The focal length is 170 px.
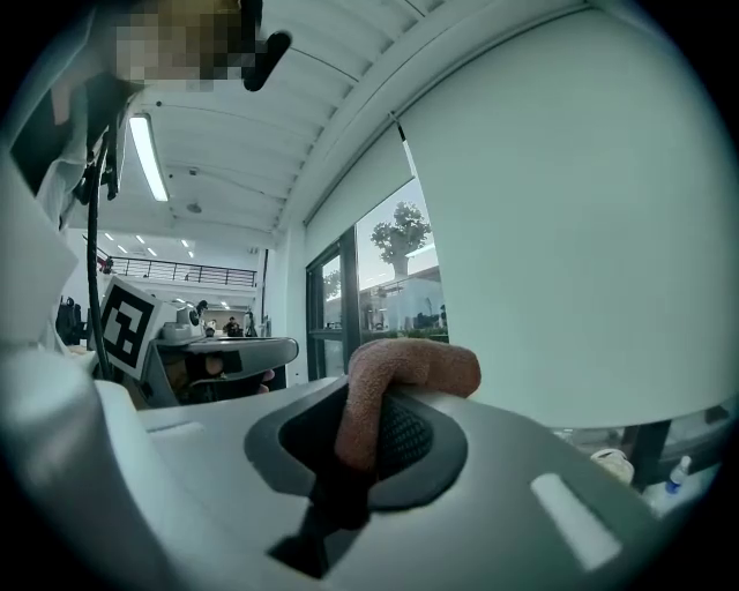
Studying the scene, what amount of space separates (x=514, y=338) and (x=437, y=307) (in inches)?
17.17

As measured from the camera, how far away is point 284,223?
8.216 feet

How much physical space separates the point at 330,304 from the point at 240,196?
6.846 feet

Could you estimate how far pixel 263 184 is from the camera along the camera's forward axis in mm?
1897

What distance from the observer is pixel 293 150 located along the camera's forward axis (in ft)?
4.997

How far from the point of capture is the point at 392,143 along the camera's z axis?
40.90 inches

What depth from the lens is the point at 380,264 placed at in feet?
4.121

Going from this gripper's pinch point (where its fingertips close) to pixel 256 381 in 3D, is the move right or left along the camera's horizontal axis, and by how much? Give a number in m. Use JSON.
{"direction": "left", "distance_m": 0.106}

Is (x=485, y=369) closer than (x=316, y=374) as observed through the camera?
Yes

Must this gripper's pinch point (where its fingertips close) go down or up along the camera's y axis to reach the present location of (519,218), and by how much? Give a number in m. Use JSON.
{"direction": "up", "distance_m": 0.309}

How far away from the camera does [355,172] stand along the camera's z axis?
1.413 m

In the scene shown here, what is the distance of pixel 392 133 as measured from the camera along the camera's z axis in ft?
3.407

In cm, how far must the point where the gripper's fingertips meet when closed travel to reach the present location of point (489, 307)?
63.3

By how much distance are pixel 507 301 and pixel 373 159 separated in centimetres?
136.7

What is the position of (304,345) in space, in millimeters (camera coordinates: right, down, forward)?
(-757, 666, 2046)

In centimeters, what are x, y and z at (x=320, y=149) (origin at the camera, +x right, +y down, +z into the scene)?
(-45.1, -143.2, 143.8)

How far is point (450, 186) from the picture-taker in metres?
0.684

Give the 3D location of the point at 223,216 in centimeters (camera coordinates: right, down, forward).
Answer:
(-238.2, -127.0, 231.9)

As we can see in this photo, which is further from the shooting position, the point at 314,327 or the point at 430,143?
the point at 314,327

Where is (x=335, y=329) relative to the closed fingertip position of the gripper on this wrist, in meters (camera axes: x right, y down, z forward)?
(-0.280, 0.305, 1.523)

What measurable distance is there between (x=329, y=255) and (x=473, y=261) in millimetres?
1478

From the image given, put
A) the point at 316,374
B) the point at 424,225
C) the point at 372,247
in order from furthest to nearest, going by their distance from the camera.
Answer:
the point at 316,374 → the point at 372,247 → the point at 424,225

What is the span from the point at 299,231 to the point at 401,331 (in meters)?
2.044

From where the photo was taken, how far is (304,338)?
206.6 centimetres

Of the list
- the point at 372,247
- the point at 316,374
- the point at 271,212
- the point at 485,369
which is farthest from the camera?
the point at 271,212

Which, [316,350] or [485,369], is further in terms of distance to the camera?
[316,350]

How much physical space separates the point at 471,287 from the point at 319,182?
6.127ft
